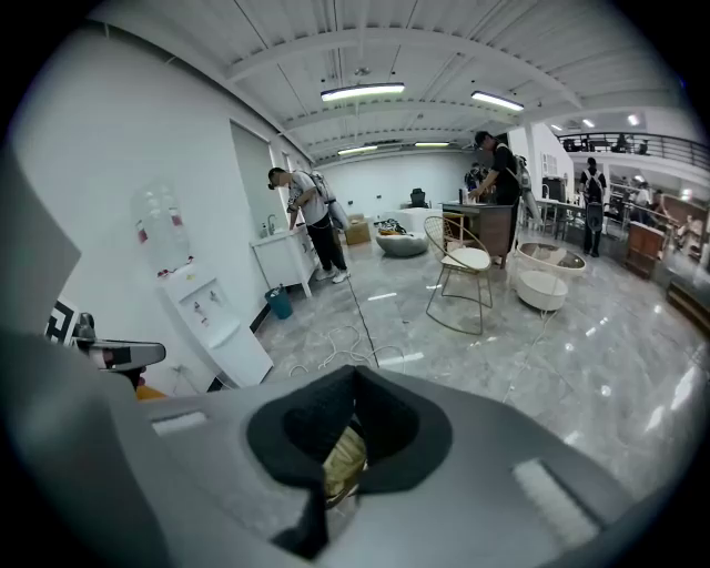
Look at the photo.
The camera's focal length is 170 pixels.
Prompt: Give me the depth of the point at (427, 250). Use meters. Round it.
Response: Roughly 2.56 meters.

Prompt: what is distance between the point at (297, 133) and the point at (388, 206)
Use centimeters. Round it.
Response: approx 331 centimeters

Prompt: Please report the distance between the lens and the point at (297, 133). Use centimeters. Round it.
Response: I'd say 283 centimeters.

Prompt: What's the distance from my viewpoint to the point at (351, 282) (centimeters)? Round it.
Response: Estimated at 203 centimeters.

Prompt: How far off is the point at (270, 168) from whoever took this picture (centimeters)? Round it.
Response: Depth: 246 centimeters.

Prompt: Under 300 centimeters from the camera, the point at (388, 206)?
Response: Nope.

